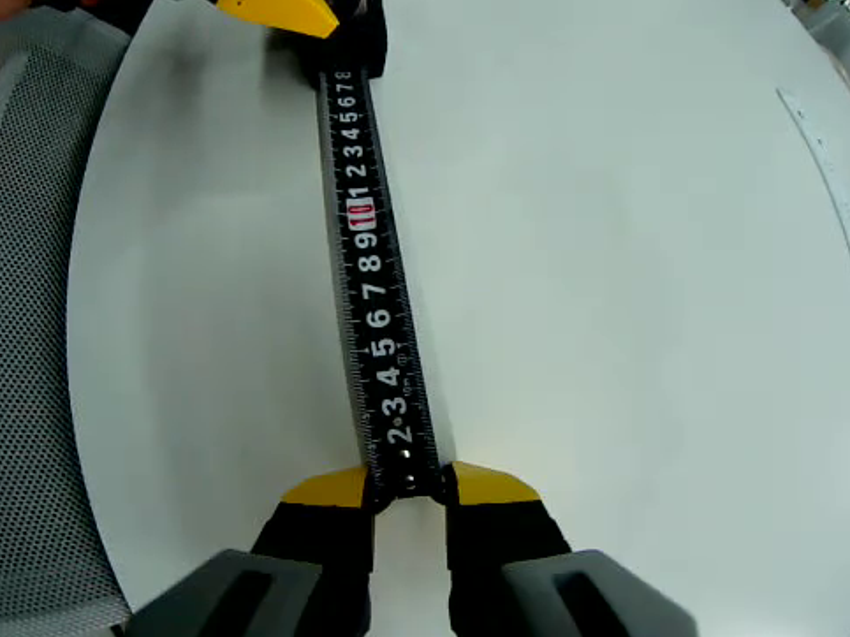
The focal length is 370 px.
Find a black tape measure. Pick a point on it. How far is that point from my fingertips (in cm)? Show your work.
Where the fingertips would meet: at (422, 462), depth ≈ 12.5 cm
Black tape measure: at (377, 322), depth ≈ 12.3 cm
Ahead = object depth - fingertip depth = 12.3 - 12.5 = -0.2 cm
Right of the fingertips ≈ -1.5 cm
Down from the fingertips ≈ -5.2 cm
Straight-line distance = sqrt(ahead^2 + right^2 + down^2) = sqrt((-0.2)^2 + (-1.5)^2 + (-5.2)^2) = 5.4 cm
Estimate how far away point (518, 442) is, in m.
0.128
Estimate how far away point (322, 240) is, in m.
0.146
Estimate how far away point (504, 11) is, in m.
0.181
